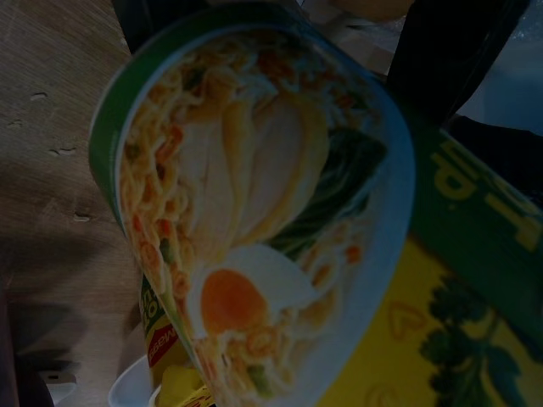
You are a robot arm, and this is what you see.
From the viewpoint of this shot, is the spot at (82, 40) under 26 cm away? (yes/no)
yes
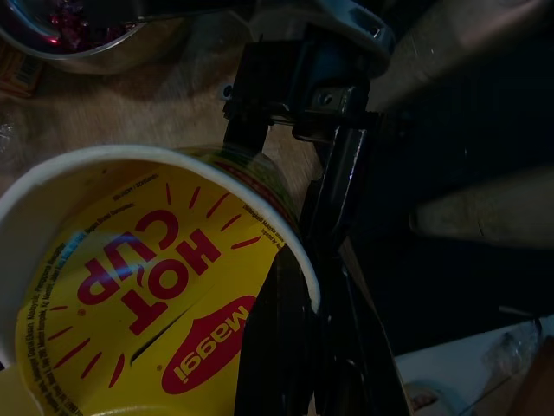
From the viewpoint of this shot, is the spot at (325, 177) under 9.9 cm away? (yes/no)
no
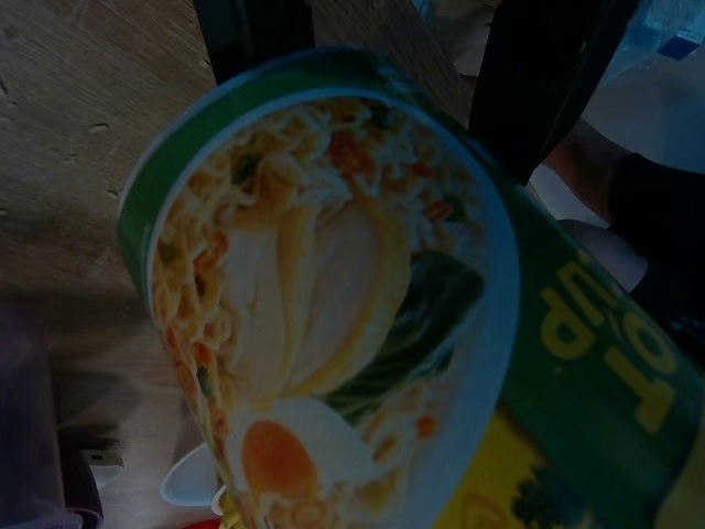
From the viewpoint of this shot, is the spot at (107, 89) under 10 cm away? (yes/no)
no
